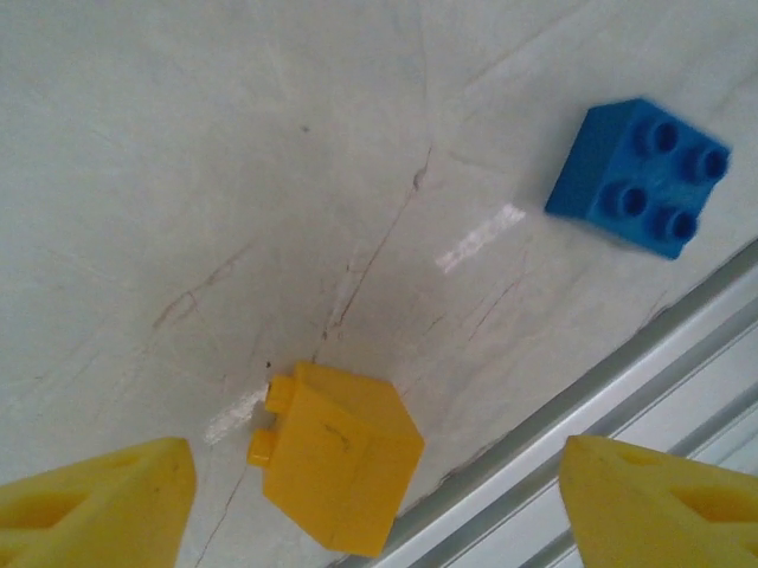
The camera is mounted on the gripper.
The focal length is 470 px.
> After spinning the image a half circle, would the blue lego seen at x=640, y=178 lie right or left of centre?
Left
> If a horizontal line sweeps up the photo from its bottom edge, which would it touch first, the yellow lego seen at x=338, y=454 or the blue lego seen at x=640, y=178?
The yellow lego
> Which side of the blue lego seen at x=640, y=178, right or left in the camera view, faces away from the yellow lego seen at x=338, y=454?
Right
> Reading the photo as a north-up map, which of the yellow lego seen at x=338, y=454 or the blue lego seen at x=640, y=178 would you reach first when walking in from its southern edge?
The yellow lego
